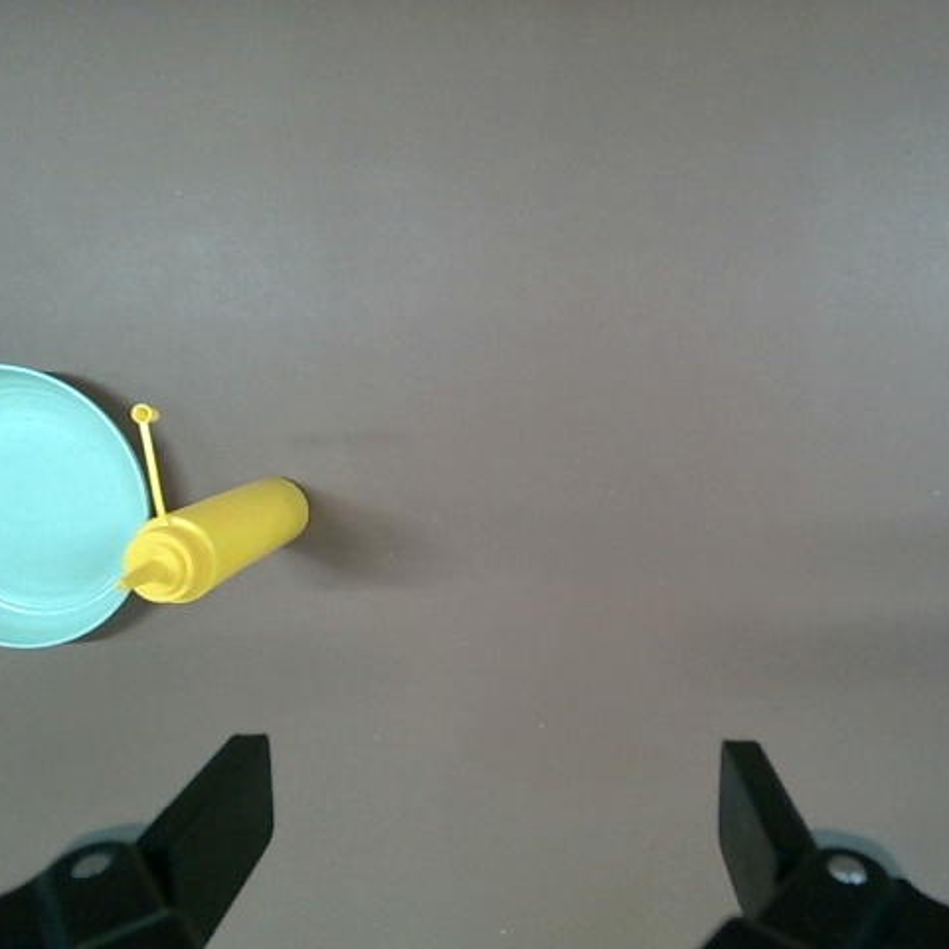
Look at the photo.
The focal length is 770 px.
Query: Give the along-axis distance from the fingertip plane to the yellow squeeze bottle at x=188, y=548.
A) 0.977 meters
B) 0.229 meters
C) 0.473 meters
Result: B
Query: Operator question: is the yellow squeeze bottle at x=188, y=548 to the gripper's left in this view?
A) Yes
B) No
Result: A
